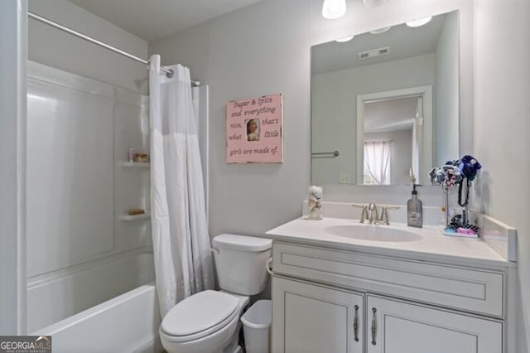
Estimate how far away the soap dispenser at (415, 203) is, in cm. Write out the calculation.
Edge pixels: (414, 184), (415, 227)
Real size ≈ 23.3 cm
Apparent size = sqrt((415 - 414)^2 + (227 - 184)^2) = 43 px
Focal length ≈ 250 px
Depth = focal length * real size / apparent size = 250 * 23.3 / 43 = 135.5 cm
